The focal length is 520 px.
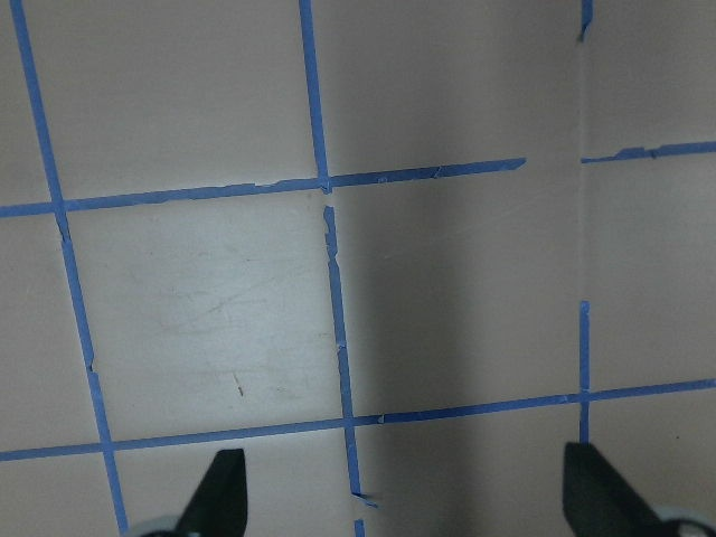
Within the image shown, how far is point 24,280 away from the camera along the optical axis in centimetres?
48.3

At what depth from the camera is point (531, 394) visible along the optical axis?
1.762 ft

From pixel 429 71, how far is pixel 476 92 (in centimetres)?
4.6

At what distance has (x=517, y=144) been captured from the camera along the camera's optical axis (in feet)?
1.559

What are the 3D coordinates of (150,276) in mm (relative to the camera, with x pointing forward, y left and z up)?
(489, 202, -9)

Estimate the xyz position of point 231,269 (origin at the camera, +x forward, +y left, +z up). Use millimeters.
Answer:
(491, 127, -1)

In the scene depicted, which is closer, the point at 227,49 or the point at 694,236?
the point at 227,49

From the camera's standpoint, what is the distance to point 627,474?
1.851ft

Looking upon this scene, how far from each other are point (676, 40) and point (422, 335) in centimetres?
34.9

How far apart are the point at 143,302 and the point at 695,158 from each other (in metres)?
0.534

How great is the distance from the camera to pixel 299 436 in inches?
21.08

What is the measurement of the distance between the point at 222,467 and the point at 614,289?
0.475m

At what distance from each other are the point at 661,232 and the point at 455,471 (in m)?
0.318

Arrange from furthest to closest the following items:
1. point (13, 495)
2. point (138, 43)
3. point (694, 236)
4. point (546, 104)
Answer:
point (13, 495) > point (694, 236) > point (546, 104) > point (138, 43)

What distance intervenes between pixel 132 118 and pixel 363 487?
0.425 m

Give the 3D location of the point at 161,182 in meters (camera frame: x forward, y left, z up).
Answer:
(0.468, 0.184, 0.076)

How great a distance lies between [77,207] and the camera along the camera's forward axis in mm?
470

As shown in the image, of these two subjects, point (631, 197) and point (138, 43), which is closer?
point (138, 43)

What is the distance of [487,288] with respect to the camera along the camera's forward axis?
1.664ft

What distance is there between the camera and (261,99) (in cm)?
45.4

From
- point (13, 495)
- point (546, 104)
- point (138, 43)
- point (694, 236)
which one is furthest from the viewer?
point (13, 495)

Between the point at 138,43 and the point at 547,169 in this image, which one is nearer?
the point at 138,43

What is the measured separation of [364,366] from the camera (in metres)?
0.521
